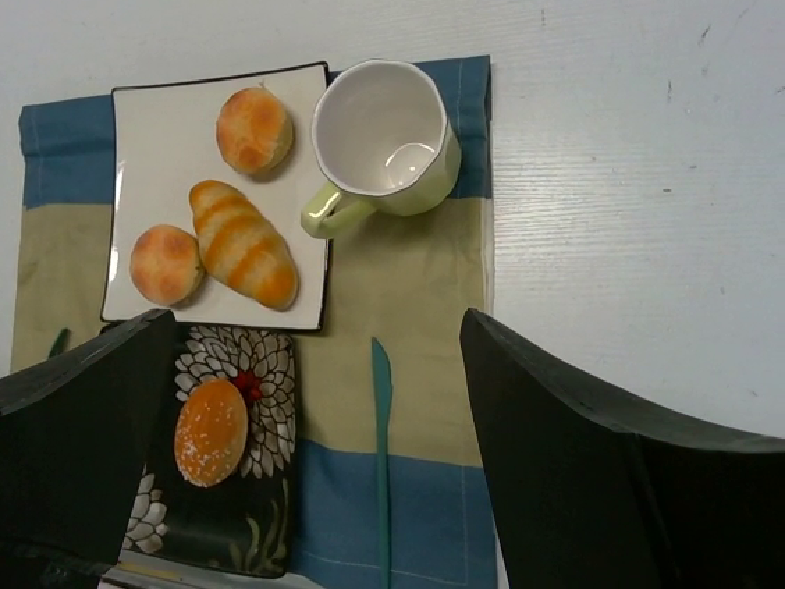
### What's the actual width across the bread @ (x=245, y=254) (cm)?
Around 6.0cm, I'd say.

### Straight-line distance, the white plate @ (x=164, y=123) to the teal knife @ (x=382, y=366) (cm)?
Best guess: 28.7cm.

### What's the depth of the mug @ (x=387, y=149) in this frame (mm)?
Roughly 406mm.

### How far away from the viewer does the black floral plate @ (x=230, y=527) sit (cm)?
I'd estimate 43.7cm.

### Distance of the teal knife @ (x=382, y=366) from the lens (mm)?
About 412mm from the camera.

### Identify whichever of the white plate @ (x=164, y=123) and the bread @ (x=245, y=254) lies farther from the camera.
The white plate is further.

